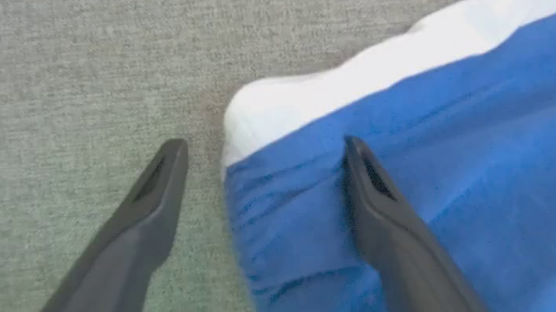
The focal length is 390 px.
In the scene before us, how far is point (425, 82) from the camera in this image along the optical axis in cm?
11.7

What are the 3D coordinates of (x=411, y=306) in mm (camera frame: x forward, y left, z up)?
(71, -23, -26)

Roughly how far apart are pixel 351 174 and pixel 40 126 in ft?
0.30

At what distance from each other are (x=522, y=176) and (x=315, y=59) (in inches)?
2.79

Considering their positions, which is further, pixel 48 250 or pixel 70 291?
pixel 48 250

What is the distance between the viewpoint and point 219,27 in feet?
0.39

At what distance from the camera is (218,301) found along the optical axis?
121 mm

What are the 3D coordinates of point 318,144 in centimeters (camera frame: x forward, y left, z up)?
(11.1, -1.1, 0.3)

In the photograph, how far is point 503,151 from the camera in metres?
0.12

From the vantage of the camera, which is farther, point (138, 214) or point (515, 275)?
point (515, 275)

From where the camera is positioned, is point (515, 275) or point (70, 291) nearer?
point (70, 291)

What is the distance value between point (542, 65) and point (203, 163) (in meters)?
0.11

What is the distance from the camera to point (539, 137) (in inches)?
4.66

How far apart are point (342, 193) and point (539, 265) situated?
6.1 centimetres

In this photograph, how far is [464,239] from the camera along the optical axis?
11.9 centimetres

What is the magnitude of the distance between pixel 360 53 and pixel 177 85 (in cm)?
5.6

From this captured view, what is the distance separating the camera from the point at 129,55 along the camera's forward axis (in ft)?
0.38

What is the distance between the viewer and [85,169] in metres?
0.11

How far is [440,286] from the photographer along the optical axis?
7.1cm

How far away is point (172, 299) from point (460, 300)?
0.08 m

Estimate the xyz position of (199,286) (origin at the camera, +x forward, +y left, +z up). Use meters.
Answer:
(0.120, 0.024, -0.040)
